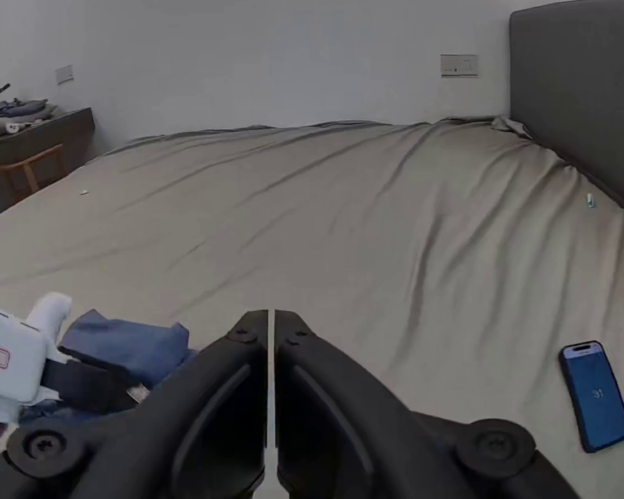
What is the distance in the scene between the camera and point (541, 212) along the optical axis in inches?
23.38

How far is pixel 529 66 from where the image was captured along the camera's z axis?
914 millimetres

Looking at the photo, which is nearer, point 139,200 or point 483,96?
point 139,200

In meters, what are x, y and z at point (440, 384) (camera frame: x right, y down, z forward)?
(0.148, 0.159, 0.341)

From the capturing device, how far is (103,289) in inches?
19.70

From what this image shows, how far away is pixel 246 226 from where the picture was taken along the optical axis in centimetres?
66.4

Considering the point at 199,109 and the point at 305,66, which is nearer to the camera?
the point at 305,66

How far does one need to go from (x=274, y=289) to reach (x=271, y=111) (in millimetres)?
1133

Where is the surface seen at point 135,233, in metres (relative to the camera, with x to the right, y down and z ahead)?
(-0.400, -0.023, 0.663)

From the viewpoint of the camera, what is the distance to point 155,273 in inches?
21.21

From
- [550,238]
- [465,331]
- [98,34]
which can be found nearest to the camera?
[465,331]

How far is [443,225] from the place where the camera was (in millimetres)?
607

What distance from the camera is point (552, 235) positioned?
0.526 meters

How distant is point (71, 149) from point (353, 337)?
6.060 ft

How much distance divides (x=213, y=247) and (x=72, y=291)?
29.1 centimetres

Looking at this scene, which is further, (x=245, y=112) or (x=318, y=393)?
(x=245, y=112)

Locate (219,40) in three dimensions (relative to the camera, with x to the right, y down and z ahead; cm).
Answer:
(-41.0, -94.4, 120.4)

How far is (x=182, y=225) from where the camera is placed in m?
0.688

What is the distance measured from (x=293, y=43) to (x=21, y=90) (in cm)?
199.1

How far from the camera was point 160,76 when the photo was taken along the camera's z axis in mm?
1327

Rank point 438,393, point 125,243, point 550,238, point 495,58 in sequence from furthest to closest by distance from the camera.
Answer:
point 495,58 → point 125,243 → point 550,238 → point 438,393

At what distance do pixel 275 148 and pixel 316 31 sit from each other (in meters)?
0.578

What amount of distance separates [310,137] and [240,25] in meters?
0.624
